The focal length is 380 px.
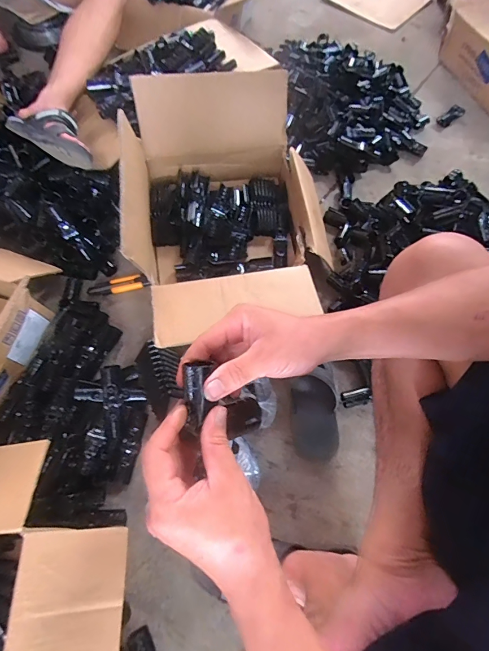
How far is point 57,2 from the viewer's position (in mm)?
1192

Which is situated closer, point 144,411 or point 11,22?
point 144,411

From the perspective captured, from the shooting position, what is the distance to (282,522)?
665 millimetres

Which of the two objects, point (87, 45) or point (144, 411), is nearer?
point (144, 411)

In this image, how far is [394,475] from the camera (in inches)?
18.09

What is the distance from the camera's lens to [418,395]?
435mm

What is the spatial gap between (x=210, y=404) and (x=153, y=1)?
1342 mm

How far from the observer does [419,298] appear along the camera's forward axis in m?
0.36

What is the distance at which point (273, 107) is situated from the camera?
2.504 feet

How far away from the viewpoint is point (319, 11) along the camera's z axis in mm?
1345

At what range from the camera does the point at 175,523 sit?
0.900 ft

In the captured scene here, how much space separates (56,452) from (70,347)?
19.8cm

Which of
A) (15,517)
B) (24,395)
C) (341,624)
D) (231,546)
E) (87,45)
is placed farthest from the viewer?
(87,45)

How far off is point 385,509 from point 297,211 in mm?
593

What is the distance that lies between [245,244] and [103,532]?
0.59 metres

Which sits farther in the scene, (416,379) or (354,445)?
(354,445)

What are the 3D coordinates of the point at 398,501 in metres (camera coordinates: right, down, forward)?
(0.186, 0.213, 0.453)

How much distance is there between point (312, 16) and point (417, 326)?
4.791 ft

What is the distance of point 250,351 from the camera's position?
335 millimetres

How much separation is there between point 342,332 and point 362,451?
454 mm

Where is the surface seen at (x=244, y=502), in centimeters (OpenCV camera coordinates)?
(0.0, 13.8, 29.3)

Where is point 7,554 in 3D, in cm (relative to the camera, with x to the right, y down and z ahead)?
(-35.9, 34.7, 56.9)

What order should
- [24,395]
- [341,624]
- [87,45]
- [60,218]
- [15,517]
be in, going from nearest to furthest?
1. [341,624]
2. [15,517]
3. [24,395]
4. [60,218]
5. [87,45]
